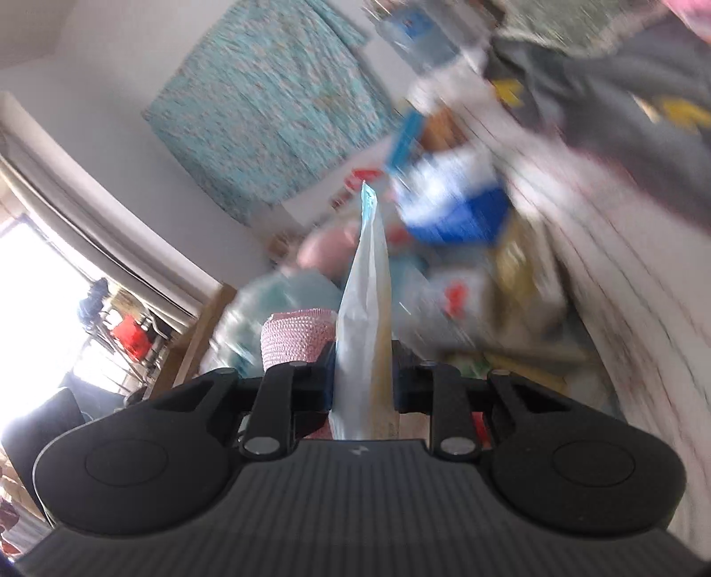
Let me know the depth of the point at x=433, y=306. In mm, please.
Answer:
I'd estimate 217 mm.
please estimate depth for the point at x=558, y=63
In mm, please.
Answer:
257 mm or so.
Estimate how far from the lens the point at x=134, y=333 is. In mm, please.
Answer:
2005 mm from the camera.
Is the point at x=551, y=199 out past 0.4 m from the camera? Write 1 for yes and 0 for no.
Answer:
0
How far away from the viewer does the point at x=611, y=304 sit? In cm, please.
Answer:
12.5 cm from the camera.
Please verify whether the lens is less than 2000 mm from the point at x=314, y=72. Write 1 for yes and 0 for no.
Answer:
1
